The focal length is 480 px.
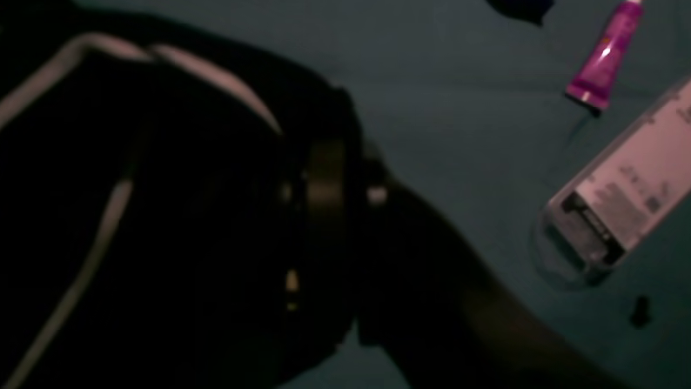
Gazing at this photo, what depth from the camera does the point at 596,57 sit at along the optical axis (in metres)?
0.292

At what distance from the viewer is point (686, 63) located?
31.0 centimetres

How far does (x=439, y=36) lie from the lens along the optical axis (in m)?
0.284

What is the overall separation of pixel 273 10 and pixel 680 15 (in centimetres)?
26.7

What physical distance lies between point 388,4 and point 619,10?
0.150 m

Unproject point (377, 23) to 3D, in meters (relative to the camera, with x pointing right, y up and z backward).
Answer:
(0.019, 0.100, -0.279)

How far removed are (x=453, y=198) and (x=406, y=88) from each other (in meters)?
0.069

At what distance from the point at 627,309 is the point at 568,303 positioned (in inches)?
1.45

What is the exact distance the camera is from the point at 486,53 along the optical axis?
0.288m

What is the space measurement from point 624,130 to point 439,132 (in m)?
0.116

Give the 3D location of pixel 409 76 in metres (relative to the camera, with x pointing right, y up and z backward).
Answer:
(0.037, 0.068, -0.276)

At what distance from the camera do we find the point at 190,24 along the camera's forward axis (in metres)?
0.260

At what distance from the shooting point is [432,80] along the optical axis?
27.8cm

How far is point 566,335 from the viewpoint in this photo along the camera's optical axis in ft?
0.865

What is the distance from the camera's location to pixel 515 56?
11.43 inches

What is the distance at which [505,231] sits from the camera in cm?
26.8

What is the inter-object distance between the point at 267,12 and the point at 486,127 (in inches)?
5.55

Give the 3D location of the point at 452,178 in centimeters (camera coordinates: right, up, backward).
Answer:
(6.0, 0.9, -26.9)
